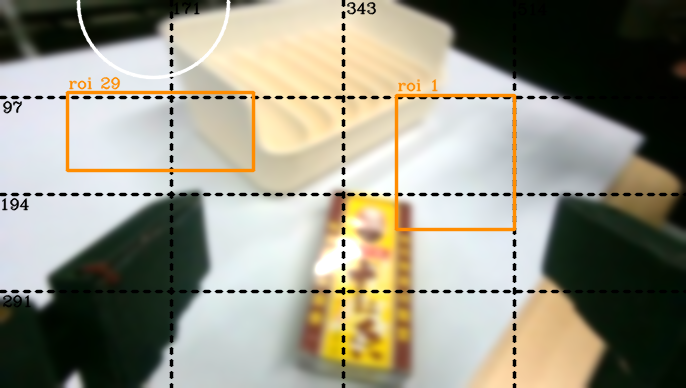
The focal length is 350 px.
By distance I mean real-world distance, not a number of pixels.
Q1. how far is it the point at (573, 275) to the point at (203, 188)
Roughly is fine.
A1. 254 mm

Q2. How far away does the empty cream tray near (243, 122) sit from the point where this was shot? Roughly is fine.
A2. 232 mm

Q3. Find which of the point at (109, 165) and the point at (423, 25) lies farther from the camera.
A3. the point at (423, 25)

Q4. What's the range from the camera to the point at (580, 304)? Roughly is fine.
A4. 78 mm

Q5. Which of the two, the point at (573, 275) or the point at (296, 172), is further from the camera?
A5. the point at (296, 172)

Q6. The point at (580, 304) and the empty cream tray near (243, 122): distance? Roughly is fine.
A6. 208 mm

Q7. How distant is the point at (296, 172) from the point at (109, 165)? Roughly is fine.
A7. 154 mm

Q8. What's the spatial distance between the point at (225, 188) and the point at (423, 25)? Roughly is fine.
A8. 251 mm

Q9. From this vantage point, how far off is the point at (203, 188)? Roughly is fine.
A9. 274 mm

